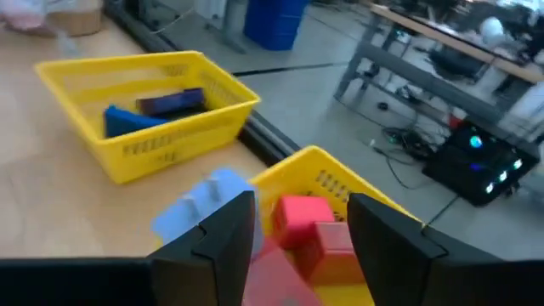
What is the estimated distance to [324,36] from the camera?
425.8cm

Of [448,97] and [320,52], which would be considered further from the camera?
[320,52]

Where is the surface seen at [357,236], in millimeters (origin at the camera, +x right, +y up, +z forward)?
(29, -28, 94)

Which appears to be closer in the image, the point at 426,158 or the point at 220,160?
the point at 220,160

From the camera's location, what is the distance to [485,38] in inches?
76.99

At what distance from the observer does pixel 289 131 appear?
6.557 ft

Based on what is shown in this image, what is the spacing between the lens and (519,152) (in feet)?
5.80

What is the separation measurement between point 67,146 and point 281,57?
3076mm

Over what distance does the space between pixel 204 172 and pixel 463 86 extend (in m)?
2.67

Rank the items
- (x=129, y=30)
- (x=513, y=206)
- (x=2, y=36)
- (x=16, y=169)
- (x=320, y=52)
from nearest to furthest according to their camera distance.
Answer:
1. (x=16, y=169)
2. (x=2, y=36)
3. (x=129, y=30)
4. (x=513, y=206)
5. (x=320, y=52)

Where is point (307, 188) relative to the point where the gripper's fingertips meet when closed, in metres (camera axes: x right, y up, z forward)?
(0.020, -0.012, 0.136)

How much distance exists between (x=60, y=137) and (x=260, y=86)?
2241 millimetres

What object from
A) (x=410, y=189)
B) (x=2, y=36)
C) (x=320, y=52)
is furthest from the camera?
(x=320, y=52)

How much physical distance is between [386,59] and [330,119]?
718 mm

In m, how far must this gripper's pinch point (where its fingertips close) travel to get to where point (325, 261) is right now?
0.09

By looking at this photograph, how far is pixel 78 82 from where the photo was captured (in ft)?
0.79

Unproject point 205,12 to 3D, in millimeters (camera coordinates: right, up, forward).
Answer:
(-820, 1710, 3287)

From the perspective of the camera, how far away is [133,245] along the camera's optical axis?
18.9cm

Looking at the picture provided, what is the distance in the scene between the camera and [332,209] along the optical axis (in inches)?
9.21

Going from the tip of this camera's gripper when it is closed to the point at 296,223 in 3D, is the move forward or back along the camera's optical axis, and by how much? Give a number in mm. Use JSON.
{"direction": "forward", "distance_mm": 88}

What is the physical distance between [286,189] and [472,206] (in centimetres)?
220.7

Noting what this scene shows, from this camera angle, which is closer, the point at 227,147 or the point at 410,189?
the point at 227,147

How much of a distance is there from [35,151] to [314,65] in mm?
3245

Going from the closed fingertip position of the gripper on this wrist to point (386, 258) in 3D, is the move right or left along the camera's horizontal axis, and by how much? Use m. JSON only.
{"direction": "right", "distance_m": 0.021}

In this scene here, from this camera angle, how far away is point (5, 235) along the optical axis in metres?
0.17

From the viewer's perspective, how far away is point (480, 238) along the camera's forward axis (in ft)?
5.48

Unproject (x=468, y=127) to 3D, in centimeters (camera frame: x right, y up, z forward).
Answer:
(137.7, 19.3, 191.9)
